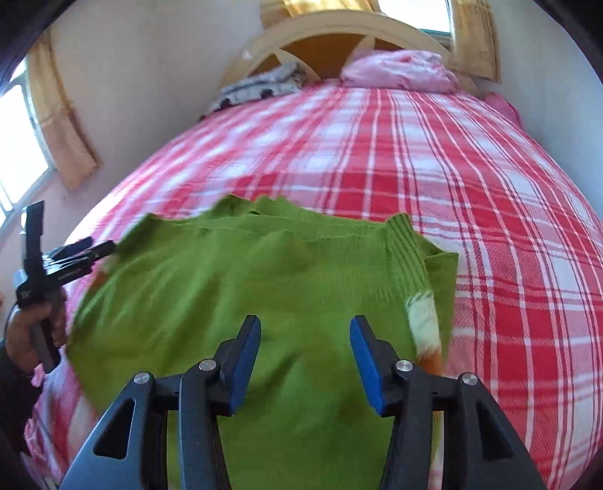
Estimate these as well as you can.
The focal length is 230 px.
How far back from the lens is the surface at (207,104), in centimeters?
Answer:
approximately 146.9 centimeters
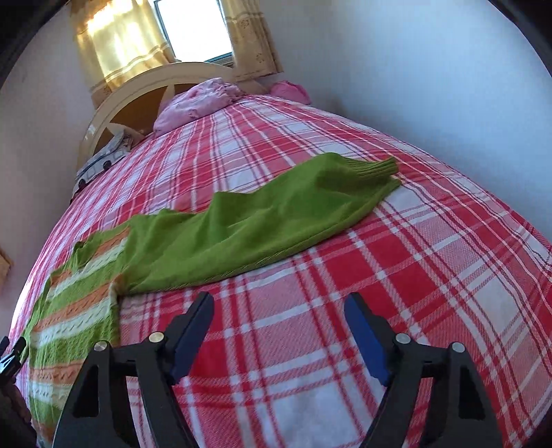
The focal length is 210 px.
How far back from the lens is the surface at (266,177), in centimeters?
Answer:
approximately 30.7 centimeters
